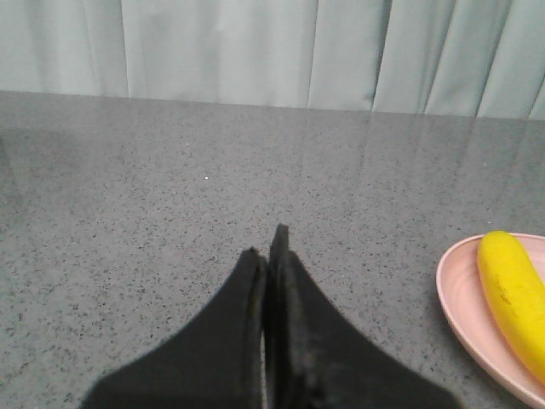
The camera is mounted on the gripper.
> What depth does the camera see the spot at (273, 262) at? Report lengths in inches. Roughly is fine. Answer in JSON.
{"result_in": 5}
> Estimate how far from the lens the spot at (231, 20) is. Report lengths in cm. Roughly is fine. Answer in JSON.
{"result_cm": 69}
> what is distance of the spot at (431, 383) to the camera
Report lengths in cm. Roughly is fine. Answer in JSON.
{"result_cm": 6}
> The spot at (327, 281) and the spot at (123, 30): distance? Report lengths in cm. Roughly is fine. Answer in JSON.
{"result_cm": 56}
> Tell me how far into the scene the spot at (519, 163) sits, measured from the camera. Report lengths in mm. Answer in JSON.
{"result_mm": 596}
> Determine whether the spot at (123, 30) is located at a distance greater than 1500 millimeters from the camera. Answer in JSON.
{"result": false}
